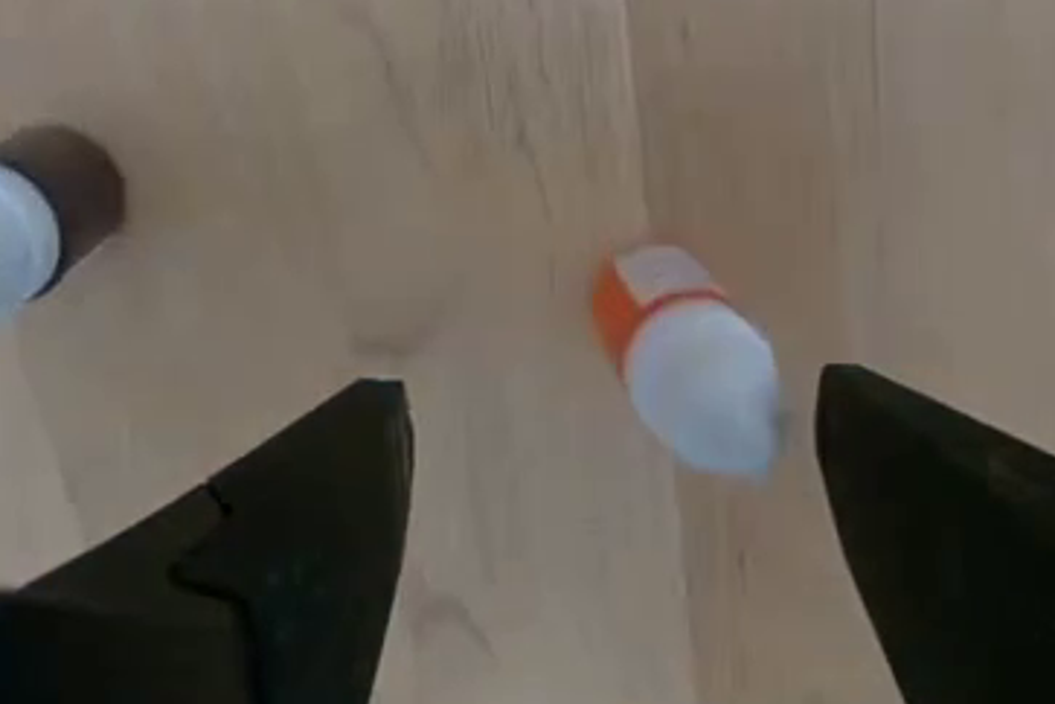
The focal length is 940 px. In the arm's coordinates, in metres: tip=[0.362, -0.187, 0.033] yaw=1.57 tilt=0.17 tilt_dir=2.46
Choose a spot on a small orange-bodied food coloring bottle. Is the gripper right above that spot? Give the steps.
Small orange-bodied food coloring bottle: pixel (693, 362)
Where the gripper would land: (621, 400)
Error right in the image: about 0.007 m
Error up in the image: about 0.006 m
Image right, in the arm's axes = (cos(yaw), sin(yaw)) = (cos(1.57), sin(1.57)) = (0.001, 1.000)
Image up, in the arm's axes = (-sin(yaw), cos(yaw)) = (-1.000, 0.001)
Move = error right * image right + error up * image up = 0.007 * (0.001, 1.000) + 0.006 * (-1.000, 0.001) = (-0.006, 0.007) m
Goal = tip + move = (0.362, -0.187) + (-0.006, 0.007) = (0.356, -0.180) m
Distance to move = sqrt((-0.006)^2 + 0.007^2) = 0.009 m
Lined up (within 0.02 m)? 0.009 < 0.02, so yes
